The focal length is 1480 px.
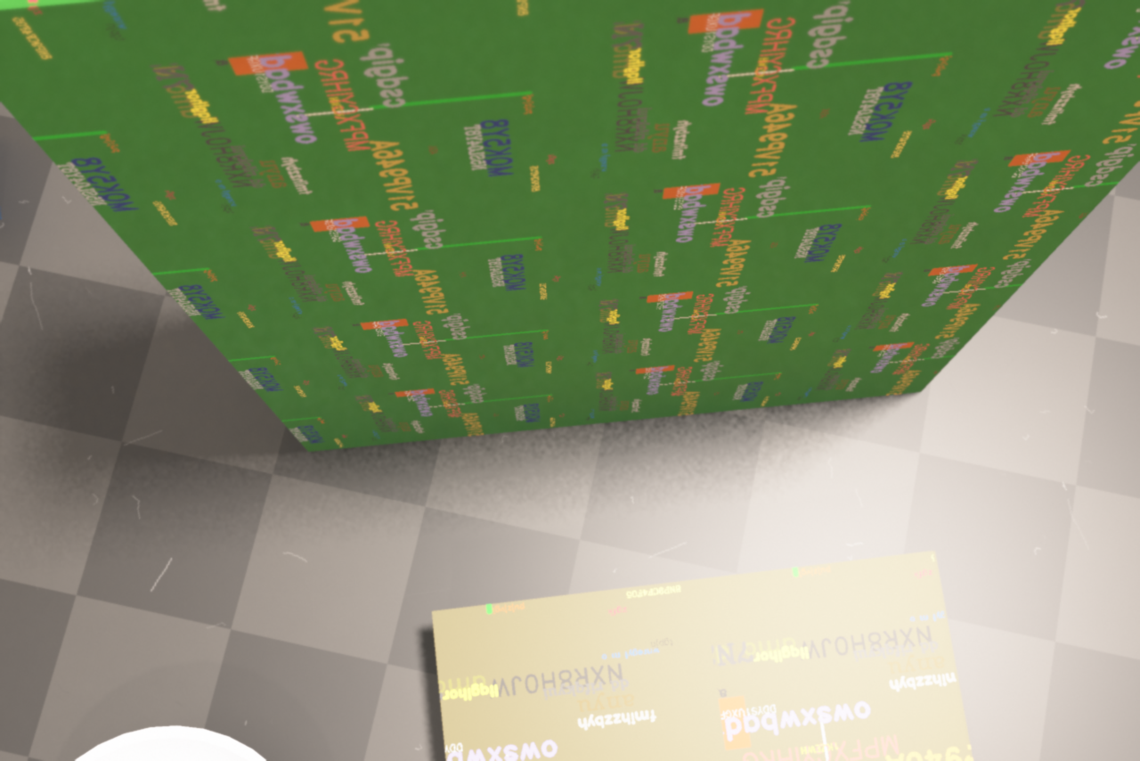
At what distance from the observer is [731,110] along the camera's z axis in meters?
0.24

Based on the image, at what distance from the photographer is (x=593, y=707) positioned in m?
0.42

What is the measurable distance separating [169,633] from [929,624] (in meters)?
0.23

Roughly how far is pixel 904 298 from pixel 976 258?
0.095ft

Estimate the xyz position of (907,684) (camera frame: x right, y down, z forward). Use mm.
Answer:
(95, 86, 417)

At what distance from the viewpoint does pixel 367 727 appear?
1.449ft

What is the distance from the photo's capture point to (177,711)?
17.44 inches

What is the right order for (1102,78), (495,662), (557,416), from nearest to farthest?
(1102,78) → (495,662) → (557,416)

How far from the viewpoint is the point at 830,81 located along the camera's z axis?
23.6 cm

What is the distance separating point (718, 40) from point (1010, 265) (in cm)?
15.0

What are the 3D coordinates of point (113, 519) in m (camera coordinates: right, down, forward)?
(-0.141, 0.043, 0.457)

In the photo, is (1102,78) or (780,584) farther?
(780,584)

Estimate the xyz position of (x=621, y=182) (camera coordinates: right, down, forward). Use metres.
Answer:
(0.009, -0.036, 0.269)

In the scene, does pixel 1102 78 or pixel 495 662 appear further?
pixel 495 662

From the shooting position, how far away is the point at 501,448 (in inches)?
18.20

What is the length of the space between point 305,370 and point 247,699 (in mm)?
126

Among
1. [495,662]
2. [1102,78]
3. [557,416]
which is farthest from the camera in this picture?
[557,416]

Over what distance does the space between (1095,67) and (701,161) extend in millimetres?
67

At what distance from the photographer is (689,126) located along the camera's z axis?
0.812 feet

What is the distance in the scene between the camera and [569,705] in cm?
41.6

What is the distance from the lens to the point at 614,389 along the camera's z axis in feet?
1.39

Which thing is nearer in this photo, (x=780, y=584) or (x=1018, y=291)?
(x=780, y=584)

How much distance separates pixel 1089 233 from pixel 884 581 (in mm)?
142
